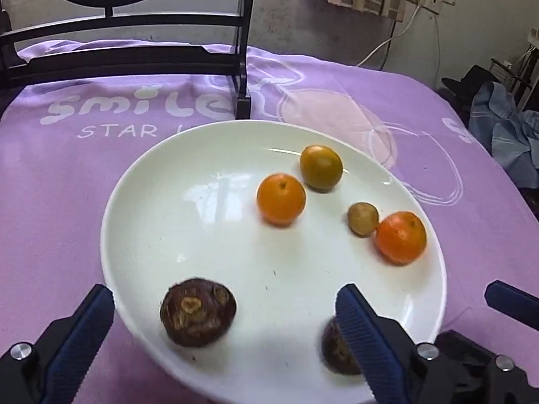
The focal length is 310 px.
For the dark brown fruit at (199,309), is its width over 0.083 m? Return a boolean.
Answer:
False
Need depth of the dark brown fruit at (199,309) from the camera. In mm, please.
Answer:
It's 158 mm away.
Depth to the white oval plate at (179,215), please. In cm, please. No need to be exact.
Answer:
23 cm.
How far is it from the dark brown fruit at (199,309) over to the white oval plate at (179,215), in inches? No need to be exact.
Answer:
I get 4 in.
